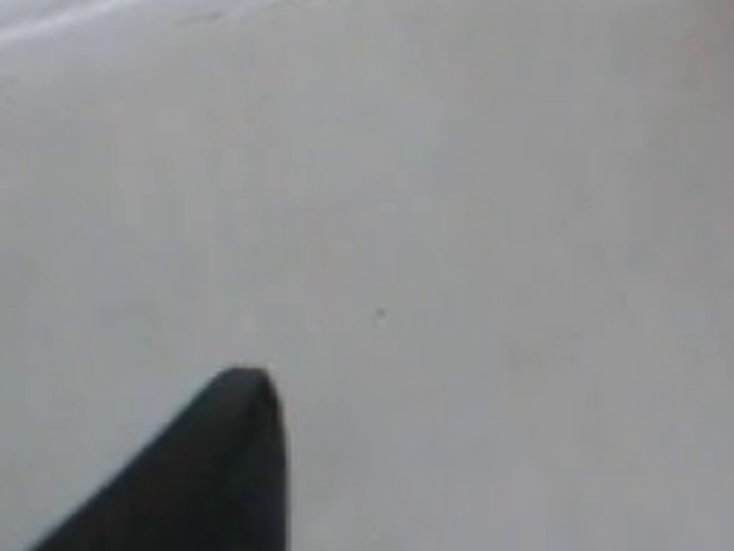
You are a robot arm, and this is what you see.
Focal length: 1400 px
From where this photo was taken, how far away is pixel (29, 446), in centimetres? Estimated at 25.1 centimetres.
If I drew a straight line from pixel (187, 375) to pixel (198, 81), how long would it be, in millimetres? Best guess: 49 millimetres.
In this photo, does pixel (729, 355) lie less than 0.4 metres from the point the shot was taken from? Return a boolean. True
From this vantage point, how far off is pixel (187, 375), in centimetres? 24.7 centimetres, roughly.
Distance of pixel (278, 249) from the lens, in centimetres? Around 24.2 centimetres.
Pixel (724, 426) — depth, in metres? Maybe 0.240 metres.
